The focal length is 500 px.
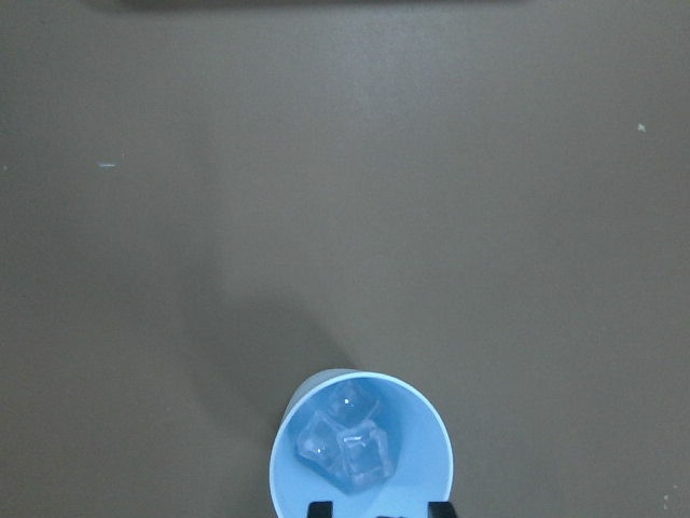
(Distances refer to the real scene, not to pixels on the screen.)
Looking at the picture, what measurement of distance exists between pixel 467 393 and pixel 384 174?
140 millimetres

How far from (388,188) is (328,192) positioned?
0.120 ft

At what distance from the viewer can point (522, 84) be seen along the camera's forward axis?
0.320 meters

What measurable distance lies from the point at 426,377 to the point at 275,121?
6.86 inches

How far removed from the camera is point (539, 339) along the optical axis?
30.9 centimetres

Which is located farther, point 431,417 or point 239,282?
point 239,282

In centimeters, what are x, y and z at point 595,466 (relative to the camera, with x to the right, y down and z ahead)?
(15.5, 12.7, 30.9)

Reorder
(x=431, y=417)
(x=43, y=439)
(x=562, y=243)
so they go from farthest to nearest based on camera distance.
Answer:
(x=562, y=243) → (x=43, y=439) → (x=431, y=417)

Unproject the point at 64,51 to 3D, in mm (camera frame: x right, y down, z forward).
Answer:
(-156, -117, 276)

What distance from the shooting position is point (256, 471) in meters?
0.277

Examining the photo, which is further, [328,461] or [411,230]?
[411,230]

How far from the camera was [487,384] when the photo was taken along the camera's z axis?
0.302 meters

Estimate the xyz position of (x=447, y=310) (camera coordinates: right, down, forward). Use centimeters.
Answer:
(6.2, 2.9, 30.1)

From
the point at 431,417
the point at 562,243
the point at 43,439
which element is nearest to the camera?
the point at 431,417

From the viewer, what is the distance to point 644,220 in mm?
327

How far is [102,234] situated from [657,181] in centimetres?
34.5

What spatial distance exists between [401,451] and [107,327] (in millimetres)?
170

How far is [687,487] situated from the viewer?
0.318m

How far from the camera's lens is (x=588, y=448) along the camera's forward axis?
0.309 meters

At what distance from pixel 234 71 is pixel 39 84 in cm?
10.5

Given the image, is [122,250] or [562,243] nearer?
[122,250]

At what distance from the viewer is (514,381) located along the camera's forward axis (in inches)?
12.01

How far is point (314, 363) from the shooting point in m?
0.287
